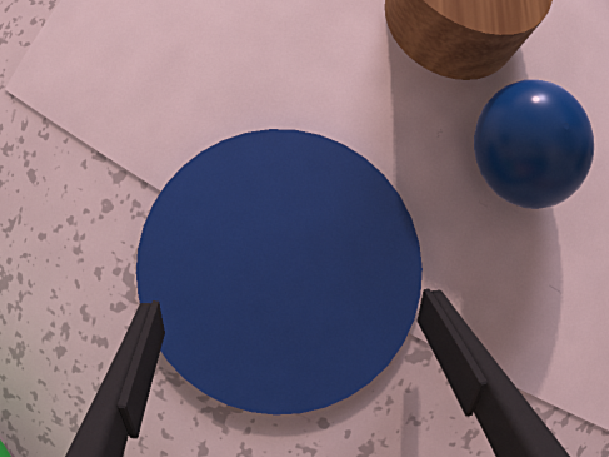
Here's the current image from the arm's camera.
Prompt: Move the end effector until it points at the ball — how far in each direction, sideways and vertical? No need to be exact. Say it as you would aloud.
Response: Right seven centimetres, up five centimetres.

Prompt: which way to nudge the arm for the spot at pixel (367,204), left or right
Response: Right.

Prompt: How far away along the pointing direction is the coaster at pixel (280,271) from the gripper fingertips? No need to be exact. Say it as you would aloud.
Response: Two centimetres.

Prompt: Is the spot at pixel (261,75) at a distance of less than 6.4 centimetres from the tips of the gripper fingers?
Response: Nope.

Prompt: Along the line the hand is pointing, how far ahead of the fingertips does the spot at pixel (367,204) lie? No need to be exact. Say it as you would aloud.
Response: Three centimetres.

